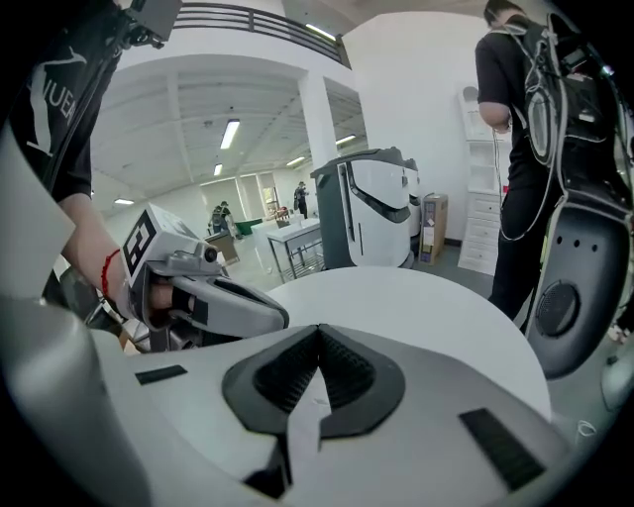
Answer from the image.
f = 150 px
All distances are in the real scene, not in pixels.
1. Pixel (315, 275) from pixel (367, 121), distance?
2.62 m
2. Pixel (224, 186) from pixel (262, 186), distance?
1.48 m
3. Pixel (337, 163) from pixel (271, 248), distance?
1.28 m
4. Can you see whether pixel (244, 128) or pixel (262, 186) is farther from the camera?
pixel (262, 186)
